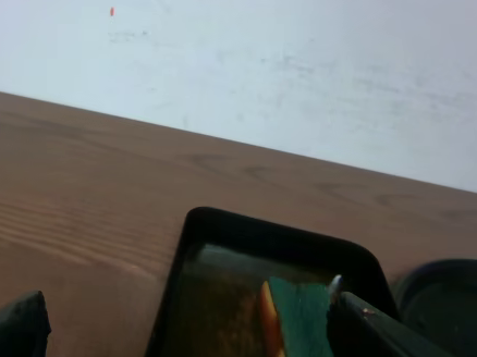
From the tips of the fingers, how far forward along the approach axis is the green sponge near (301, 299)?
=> 5.7 inches
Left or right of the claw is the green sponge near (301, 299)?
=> right
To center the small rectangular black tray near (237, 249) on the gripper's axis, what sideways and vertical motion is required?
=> right 2.0 inches, down 5.7 inches
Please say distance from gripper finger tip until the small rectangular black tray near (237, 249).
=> 10.6 inches
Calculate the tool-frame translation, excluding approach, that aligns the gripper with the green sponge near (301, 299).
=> right 3.6 inches, down 5.3 inches
